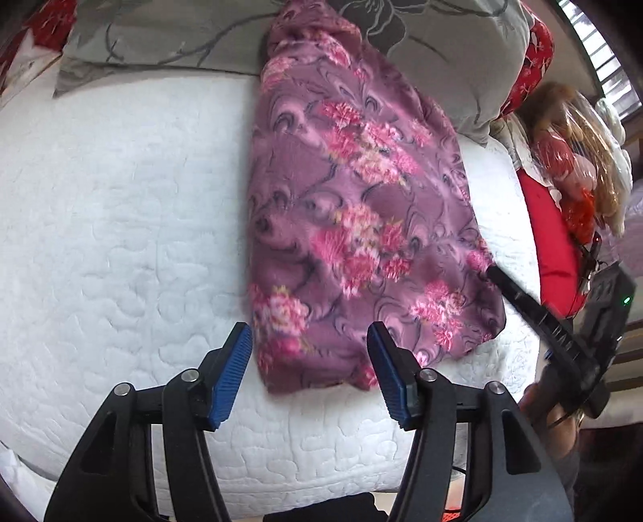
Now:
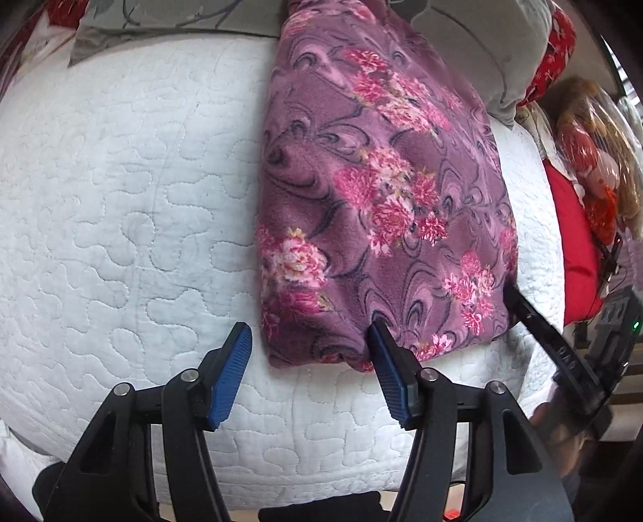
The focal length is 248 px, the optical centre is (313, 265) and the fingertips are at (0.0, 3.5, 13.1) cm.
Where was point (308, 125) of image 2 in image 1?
[288, 196]
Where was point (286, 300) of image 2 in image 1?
[275, 346]
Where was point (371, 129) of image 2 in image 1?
[343, 190]
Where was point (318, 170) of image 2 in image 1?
[298, 237]
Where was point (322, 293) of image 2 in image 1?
[303, 338]
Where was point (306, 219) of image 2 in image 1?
[290, 277]
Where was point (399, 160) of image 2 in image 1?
[369, 214]
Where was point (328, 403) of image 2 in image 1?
[318, 420]
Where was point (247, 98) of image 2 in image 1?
[231, 150]
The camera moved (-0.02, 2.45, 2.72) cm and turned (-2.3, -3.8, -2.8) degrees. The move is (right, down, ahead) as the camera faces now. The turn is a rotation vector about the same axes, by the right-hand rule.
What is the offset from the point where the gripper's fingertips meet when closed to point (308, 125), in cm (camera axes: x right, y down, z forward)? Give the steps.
Match in image 1: (288, 196)
Lens distortion: too large to triangulate
Estimated depth ≈ 12.2 cm
Right of the camera ≈ -0.3 cm
Down from the camera ≈ -7.7 cm
From the fingertips = (right, down, depth) − fingertips = (-0.3, -7.7, 12.2) − (0.0, 3.5, 13.1) = (-0.3, -11.2, -0.9) cm
Between the fingers? no
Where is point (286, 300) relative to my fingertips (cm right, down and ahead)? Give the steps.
Match in image 1: (275, 346)
Lens distortion: too large to triangulate
Estimated depth ≈ 11.4 cm
Right of the camera = (x − centre x) × depth / focal length = (286 − 313) × 11.4 / 248 = -1.2 cm
Down from the camera = (y − centre y) × depth / focal length = (300 − 265) × 11.4 / 248 = 1.6 cm
From the fingertips = (right, down, depth) − fingertips = (-1.2, 1.6, 11.4) − (0.0, 3.5, 13.1) = (-1.2, -1.9, -1.7) cm
Between the fingers? no
